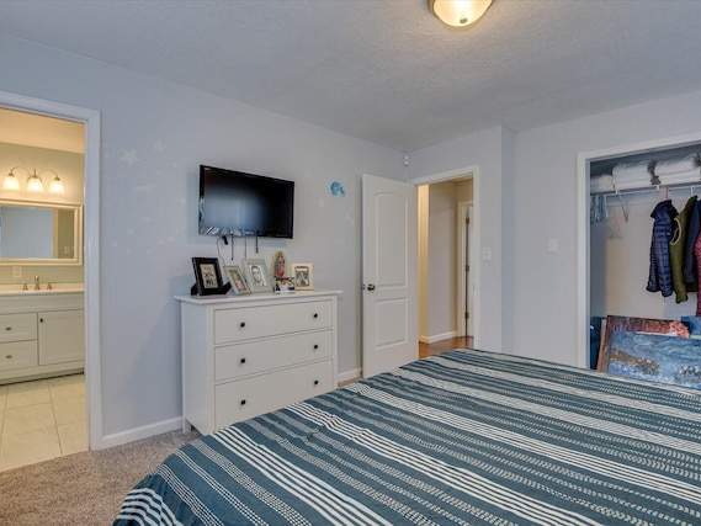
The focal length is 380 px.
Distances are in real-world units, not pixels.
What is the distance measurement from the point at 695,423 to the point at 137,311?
2786 millimetres

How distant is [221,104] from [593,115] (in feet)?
9.79

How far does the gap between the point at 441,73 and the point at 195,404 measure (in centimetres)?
265

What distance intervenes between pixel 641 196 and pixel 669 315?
3.60 ft

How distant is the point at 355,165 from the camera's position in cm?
379

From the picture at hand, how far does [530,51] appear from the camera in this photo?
219 centimetres

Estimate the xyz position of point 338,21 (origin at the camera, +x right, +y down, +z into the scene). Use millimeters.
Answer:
(-62, -1218, 1938)

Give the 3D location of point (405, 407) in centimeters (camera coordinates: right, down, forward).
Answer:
(19, 48, 129)

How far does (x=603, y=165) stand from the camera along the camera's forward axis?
3651 mm

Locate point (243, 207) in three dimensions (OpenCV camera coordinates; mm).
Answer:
(-806, -417, 2895)

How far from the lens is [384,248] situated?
153 inches

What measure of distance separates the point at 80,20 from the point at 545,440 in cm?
272

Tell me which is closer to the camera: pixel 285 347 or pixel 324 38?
pixel 324 38

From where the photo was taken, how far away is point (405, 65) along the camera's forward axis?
7.77ft

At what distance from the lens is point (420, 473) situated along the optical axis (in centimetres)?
88

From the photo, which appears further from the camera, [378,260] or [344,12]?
[378,260]

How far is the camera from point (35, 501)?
187cm

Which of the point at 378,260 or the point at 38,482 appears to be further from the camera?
the point at 378,260

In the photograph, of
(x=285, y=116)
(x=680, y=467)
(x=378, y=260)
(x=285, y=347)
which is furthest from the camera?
(x=378, y=260)

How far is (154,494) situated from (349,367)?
2.90 metres

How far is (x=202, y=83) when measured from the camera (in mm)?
2641

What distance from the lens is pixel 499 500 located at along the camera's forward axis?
0.78m

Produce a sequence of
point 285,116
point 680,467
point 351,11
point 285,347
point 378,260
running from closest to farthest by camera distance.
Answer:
1. point 680,467
2. point 351,11
3. point 285,347
4. point 285,116
5. point 378,260
